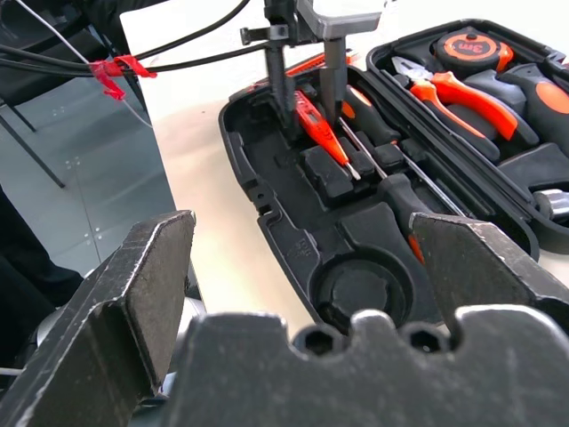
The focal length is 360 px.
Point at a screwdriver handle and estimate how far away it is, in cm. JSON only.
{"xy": [360, 115], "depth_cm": 27.3}
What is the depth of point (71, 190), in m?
1.462
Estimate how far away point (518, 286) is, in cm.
6.0
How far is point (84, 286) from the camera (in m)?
0.062
